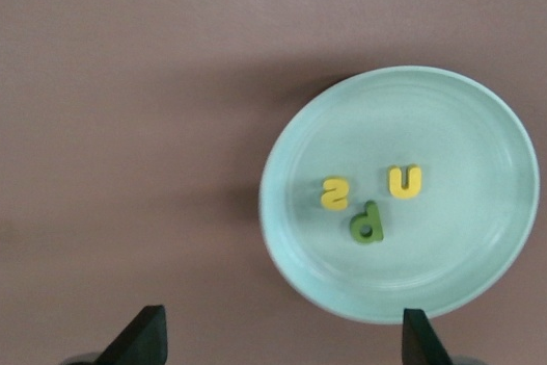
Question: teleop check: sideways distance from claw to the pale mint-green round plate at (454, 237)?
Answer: 121 mm to the right

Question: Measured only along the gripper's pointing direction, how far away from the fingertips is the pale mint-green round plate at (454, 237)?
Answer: 149 mm

